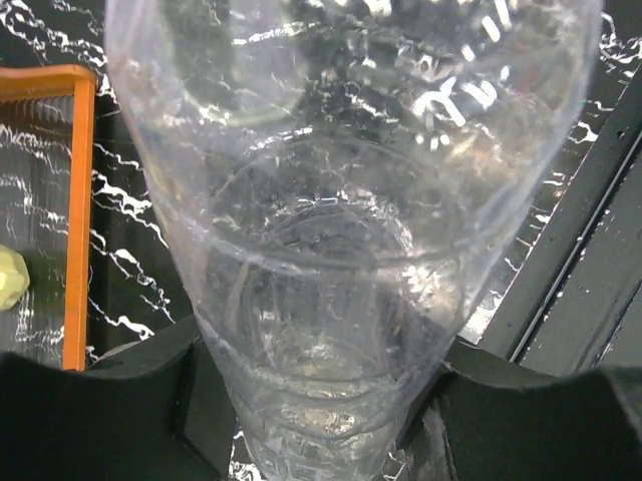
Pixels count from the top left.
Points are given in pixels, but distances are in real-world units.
* **pixel column 129, row 173 / pixel column 584, row 125 distance:** 50.5 centimeters.
* **pixel column 129, row 173 distance from lens:** 44.5 centimeters.
* **distance from pixel column 582, row 220 to pixel column 74, row 149:** 55.3 centimeters.
* **depth to pixel column 72, row 264:** 40.8 centimeters.
* **pixel column 74, row 149 observed depth:** 42.9 centimeters.
* **front-most of pixel column 95, row 44, pixel column 582, row 220:** Pixel column 582, row 220.
* **pixel column 584, row 125 depth (from camera):** 41.6 centimeters.
